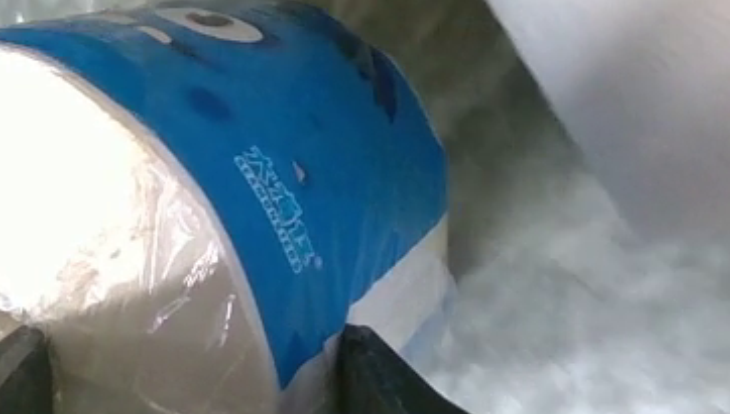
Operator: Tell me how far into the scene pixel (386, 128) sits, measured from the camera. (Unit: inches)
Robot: 7.1 inches
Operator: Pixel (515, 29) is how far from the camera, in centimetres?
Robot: 12.9 centimetres
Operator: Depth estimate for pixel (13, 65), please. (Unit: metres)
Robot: 0.117 metres
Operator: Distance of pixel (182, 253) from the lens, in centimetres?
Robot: 11.7 centimetres
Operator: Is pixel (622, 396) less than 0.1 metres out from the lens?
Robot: No
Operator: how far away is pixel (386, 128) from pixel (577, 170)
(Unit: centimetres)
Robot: 5.1 centimetres
